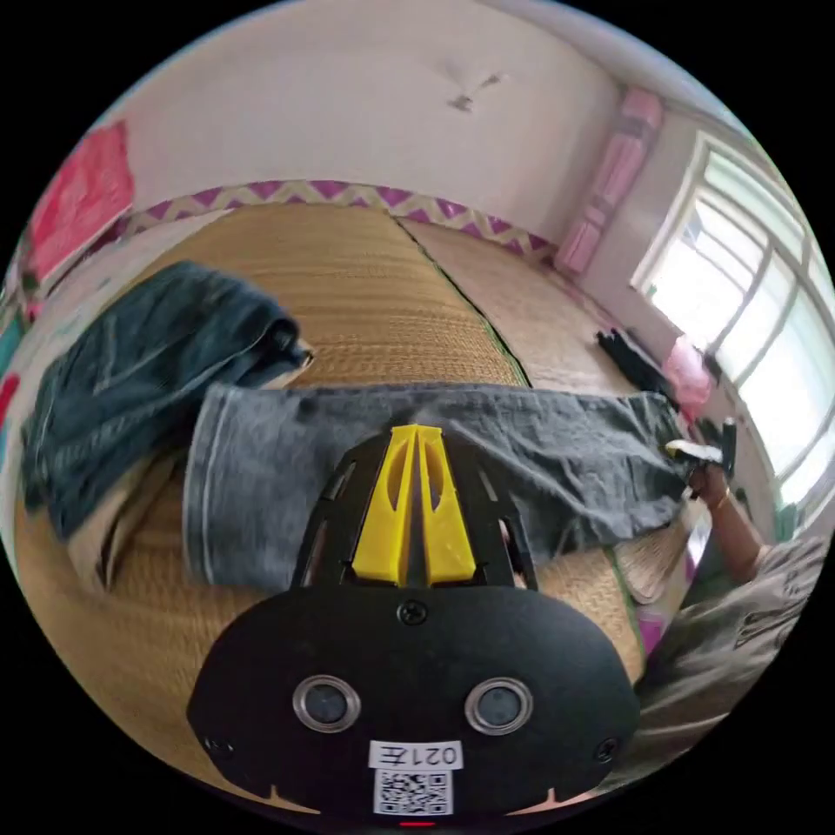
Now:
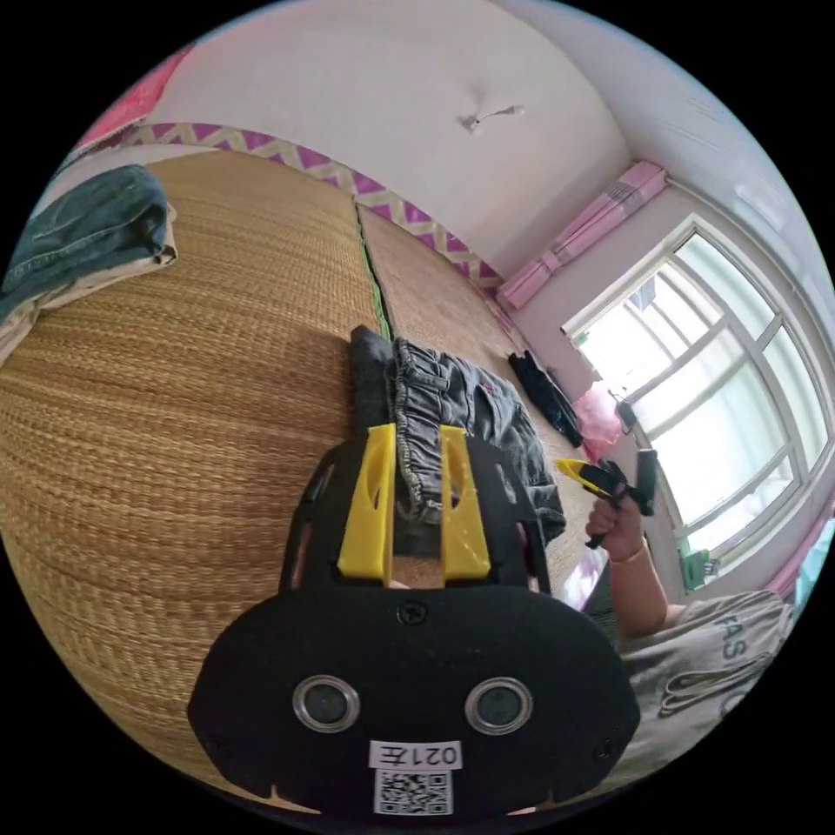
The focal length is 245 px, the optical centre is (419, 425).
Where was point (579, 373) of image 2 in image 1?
[660, 331]
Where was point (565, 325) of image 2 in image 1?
[632, 280]
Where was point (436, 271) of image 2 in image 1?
[500, 265]
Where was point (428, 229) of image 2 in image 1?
[468, 219]
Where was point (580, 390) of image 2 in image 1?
[666, 350]
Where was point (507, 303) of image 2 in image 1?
[569, 270]
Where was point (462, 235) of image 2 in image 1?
[502, 213]
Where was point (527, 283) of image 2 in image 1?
[581, 244]
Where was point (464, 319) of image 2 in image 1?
[549, 313]
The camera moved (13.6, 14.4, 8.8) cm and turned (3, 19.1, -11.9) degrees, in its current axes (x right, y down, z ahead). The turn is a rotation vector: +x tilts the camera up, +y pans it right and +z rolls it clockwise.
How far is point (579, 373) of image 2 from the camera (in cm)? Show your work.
Match in image 1: (660, 331)
Lens distortion: too large to triangulate
Depth ≈ 230.1 cm
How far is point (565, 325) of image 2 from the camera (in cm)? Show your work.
Match in image 1: (632, 280)
Lens distortion: too large to triangulate
Depth ≈ 236.5 cm
